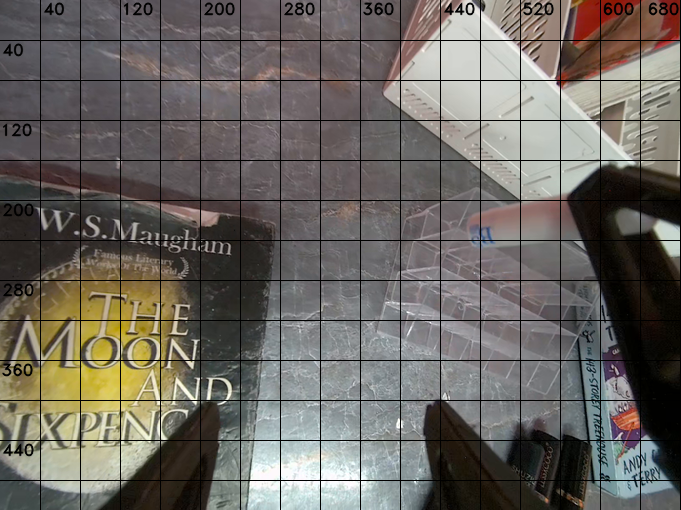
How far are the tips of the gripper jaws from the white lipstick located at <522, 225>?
4.5 inches

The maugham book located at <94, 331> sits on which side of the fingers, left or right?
left

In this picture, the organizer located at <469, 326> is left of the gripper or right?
right

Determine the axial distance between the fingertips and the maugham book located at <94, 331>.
2.0 inches

